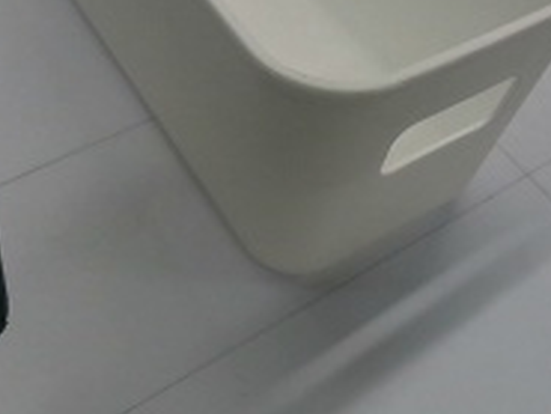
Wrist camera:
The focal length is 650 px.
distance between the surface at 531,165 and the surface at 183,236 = 0.131 m
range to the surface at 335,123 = 0.135 m
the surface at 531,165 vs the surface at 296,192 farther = the surface at 531,165
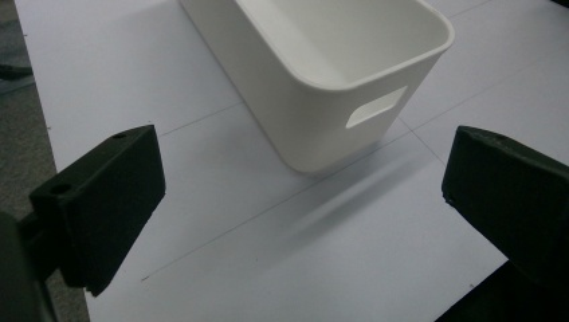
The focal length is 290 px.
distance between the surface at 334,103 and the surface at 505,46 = 0.274 m
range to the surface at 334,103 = 0.135 m
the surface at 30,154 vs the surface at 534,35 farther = the surface at 30,154
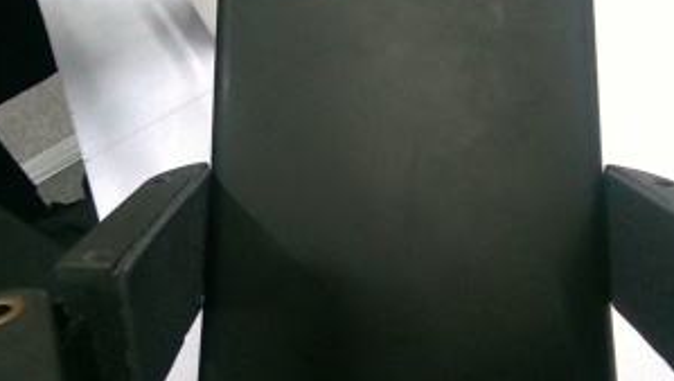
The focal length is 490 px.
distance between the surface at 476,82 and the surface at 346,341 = 0.048 m
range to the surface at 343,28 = 0.082 m
